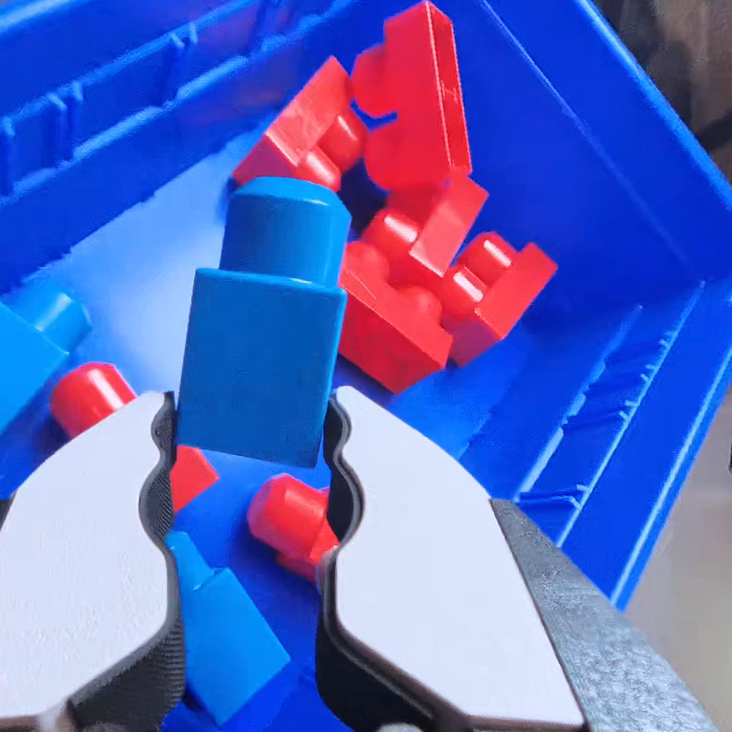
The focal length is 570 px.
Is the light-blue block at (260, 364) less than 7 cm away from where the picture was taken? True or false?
False
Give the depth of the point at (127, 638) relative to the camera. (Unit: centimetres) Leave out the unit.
6.2
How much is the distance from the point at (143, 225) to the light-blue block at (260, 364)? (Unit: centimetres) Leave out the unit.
14.6
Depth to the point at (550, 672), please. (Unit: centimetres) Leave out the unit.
6.9
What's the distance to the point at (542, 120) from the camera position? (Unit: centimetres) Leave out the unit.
28.6
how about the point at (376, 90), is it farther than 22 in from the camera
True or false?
False
